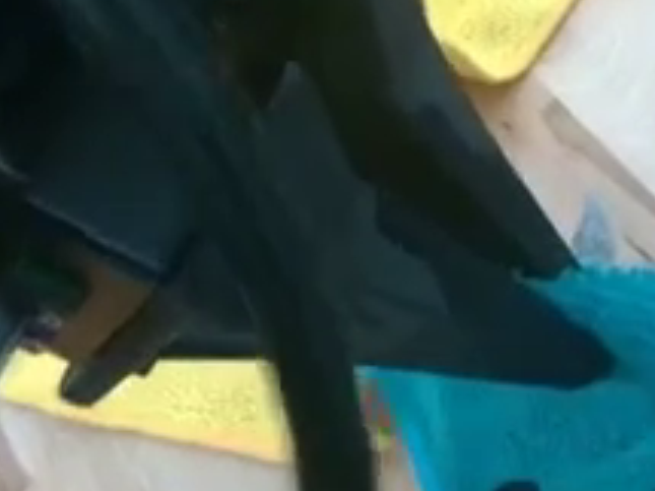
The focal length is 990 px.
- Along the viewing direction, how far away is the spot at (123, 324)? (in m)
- ~0.123 meters.
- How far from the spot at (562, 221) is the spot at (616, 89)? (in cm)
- ~4.4 centimeters.
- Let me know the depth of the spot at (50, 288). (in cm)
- ~12.0 centimeters.
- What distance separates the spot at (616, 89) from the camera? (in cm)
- ~29.2 centimeters.
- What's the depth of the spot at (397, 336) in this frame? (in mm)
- ~139 millimeters.
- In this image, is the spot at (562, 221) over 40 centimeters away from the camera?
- No.
